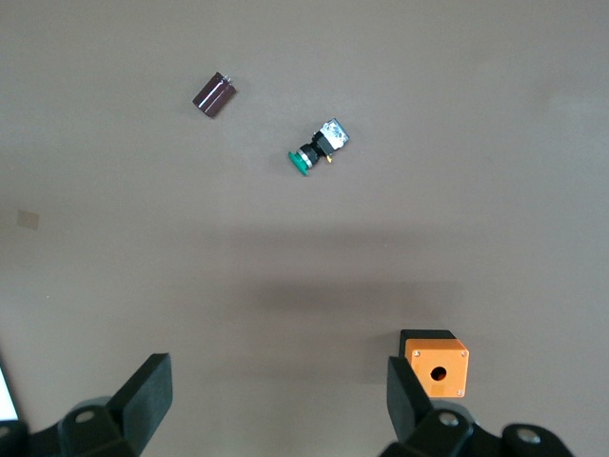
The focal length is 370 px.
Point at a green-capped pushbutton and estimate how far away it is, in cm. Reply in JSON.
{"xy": [330, 138], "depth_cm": 47.7}
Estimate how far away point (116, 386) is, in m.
0.56
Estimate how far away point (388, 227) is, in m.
0.52
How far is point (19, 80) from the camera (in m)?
0.48
